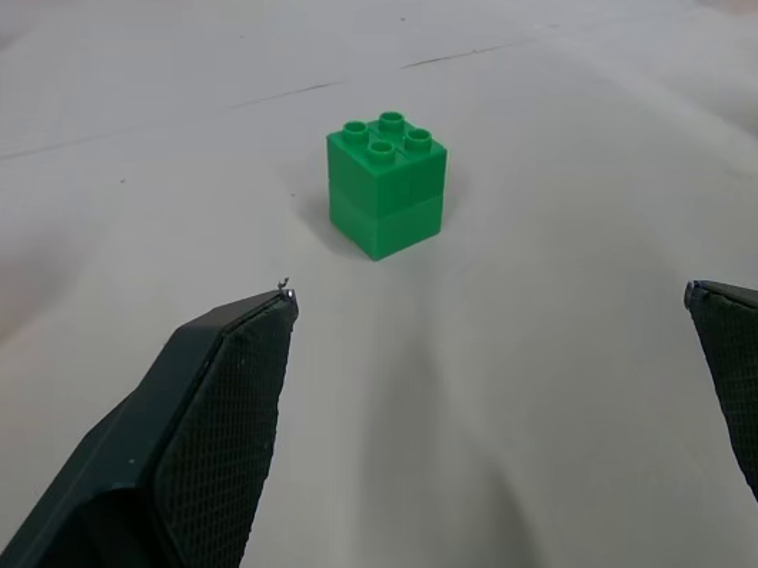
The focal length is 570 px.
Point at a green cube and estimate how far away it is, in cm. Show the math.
Location: (388, 191)
Opposite edges: (386, 112), (386, 255)
Span in pixels = 255 - 112 = 143 px
Real span ≈ 5.1 cm
Distance from the camera = focal length * real span / span in pixels = 570 * 5.1 / 143 = 20.3 cm
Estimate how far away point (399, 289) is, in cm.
19.5
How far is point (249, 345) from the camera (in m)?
0.08
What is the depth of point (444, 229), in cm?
22.3
